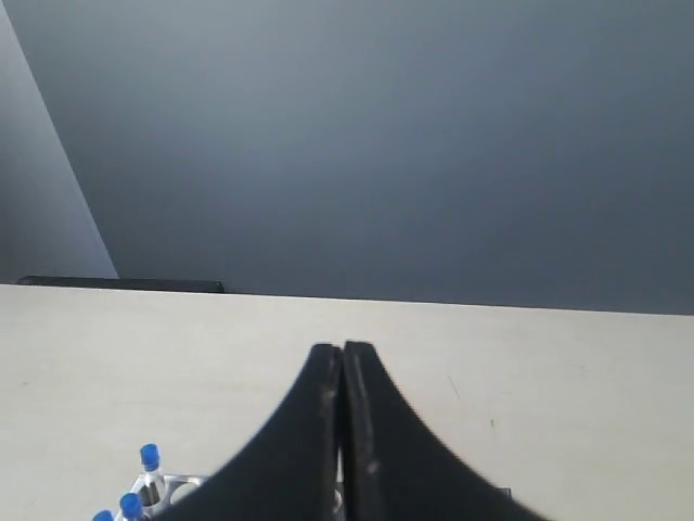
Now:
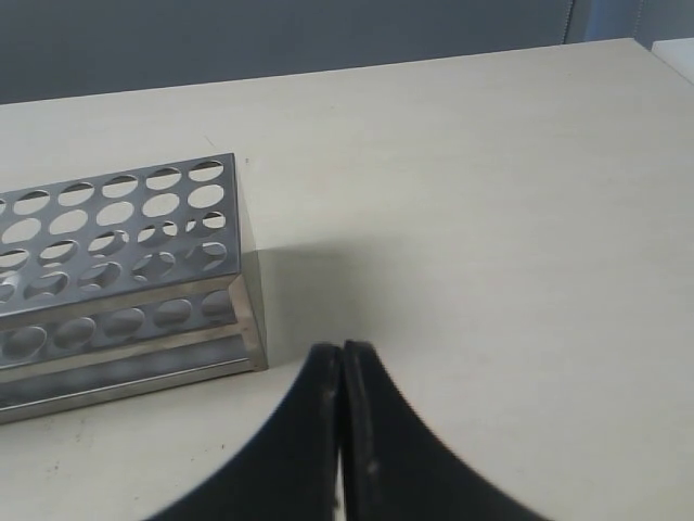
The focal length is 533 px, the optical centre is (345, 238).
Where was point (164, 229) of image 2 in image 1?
out of view
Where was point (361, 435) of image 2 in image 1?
on the gripper
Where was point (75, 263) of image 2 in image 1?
out of view
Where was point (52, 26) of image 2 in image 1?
[311, 212]
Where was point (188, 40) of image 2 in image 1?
[420, 235]
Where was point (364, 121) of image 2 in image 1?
[615, 398]
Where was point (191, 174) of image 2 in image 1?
hidden
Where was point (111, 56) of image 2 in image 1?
[351, 240]
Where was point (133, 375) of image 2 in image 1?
out of view
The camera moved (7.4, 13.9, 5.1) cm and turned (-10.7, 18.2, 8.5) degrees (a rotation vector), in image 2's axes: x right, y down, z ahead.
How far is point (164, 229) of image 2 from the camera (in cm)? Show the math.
Match in image 1: out of view, so can't triangulate
Estimated depth ≈ 30.2 cm
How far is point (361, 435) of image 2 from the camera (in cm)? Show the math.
Match in image 1: it moves with the camera, so can't triangulate
Estimated depth ≈ 8.1 cm
